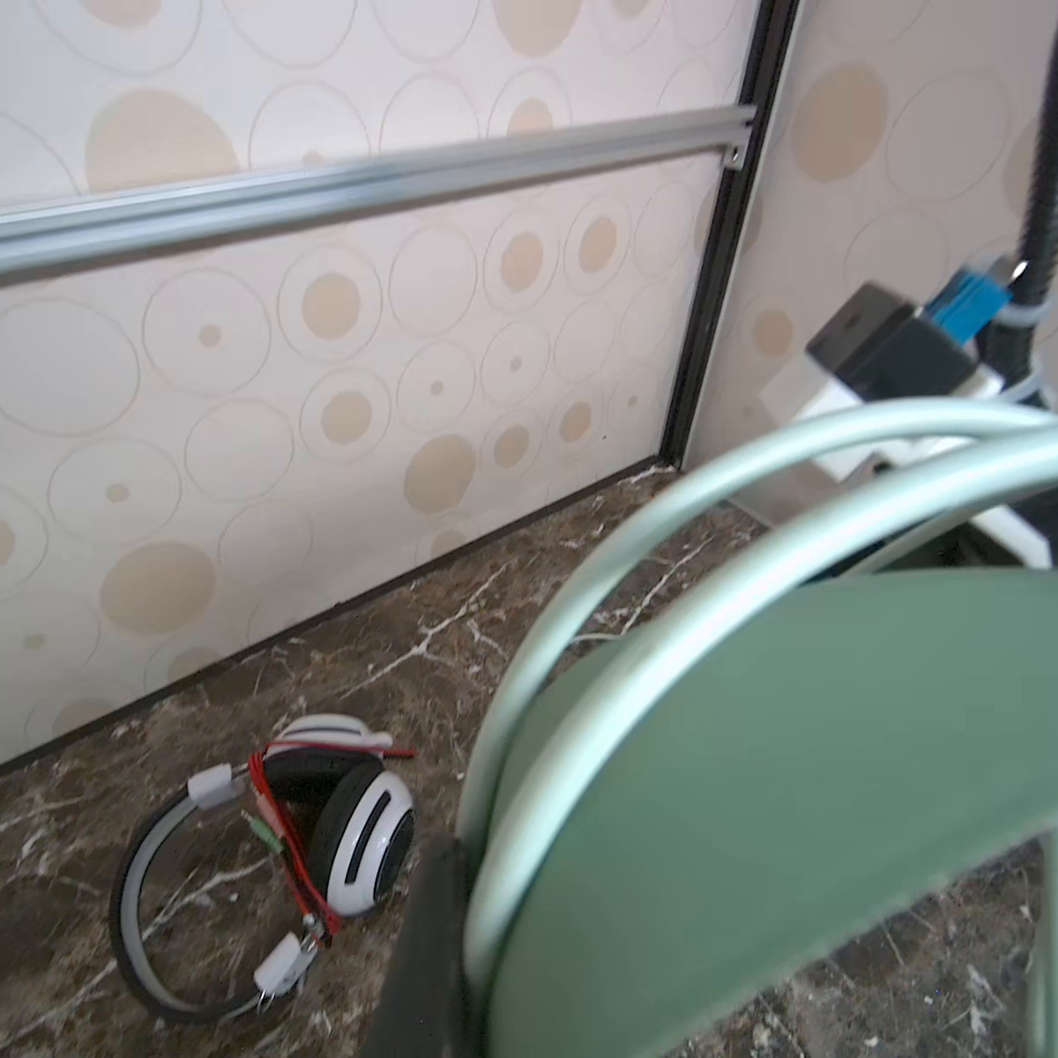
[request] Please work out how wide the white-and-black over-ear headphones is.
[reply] 15.9 cm
